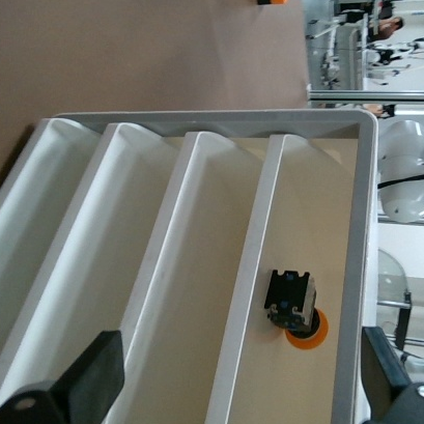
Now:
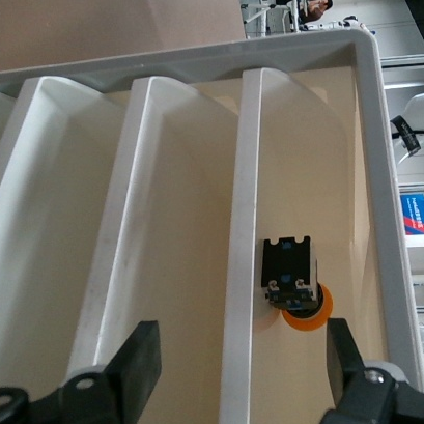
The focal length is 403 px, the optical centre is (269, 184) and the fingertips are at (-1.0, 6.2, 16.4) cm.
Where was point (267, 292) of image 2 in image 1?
[269, 313]
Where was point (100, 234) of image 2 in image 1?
[146, 252]
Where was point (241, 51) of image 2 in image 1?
[271, 119]
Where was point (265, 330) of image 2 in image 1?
[270, 342]
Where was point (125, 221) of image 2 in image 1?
[166, 243]
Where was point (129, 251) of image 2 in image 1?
[166, 265]
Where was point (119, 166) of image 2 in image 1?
[166, 200]
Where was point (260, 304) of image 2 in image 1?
[263, 321]
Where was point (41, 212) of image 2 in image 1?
[108, 225]
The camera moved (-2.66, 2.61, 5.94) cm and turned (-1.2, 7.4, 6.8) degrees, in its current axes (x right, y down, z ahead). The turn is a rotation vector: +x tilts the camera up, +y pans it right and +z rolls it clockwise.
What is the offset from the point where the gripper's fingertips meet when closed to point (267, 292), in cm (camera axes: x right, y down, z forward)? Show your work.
In image 1: (269, 313)
Lens distortion: small
Corrected for the turn = (269, 313) rotated by (1.2, -7.4, -6.8) degrees = (232, 307)
Disparity in x = 232 − 267 = -35 px
Pixels from centre = 232 − 269 = -37 px
Depth = (focal length × move right − pixels from centre × move ahead) ÷ disparity = (403 × (-2.66) − (-37) × 5.94) ÷ (-35) = (-1071.98 − (-219.78)) ÷ (-35) = -852.2 ÷ (-35) = 24.3 cm
Right of the camera = (x − centre x) × depth ÷ focal length = (267 − 269) × 24.3 ÷ 403 = -0.1 cm
Down from the camera = (y − centre y) × depth ÷ focal length = (292 − 184) × 24.3 ÷ 403 = 6.5 cm
From the fingertips = (right, down, depth) − fingertips = (-0.1, 6.5, 24.3) − (-1.0, 6.2, 16.4) = (0.9, 0.3, 7.9) cm
Would the fingertips close on that exact spot? no
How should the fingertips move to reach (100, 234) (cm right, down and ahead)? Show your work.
In image 1: (146, 252)
Lens distortion: small
Corrected for the turn = (146, 252) rotated by (1.2, -7.4, -6.8) degrees = (96, 264)
Disparity in y = 264 − 234 = 30 px
Pixels from centre = 264 − 184 = 80 px
Depth = (focal length × move down − pixels from centre × move ahead) ÷ disparity = (403 × 2.61 − 80 × 5.94) ÷ 30 = (1051.83 − 475.2) ÷ 30 = 576.63 ÷ 30 = 19.2 cm
Right of the camera = (x − centre x) × depth ÷ focal length = (100 − 269) × 19.2 ÷ 403 = -8.1 cm
Down from the camera = (y − centre y) × depth ÷ focal length = (234 − 184) × 19.2 ÷ 403 = 2.4 cm
From the fingertips = (right, down, depth) − fingertips = (-8.1, 2.4, 19.2) − (-1.0, 6.2, 16.4) = (-7.1, -3.8, 2.8) cm
Would the fingertips close on that exact spot? no
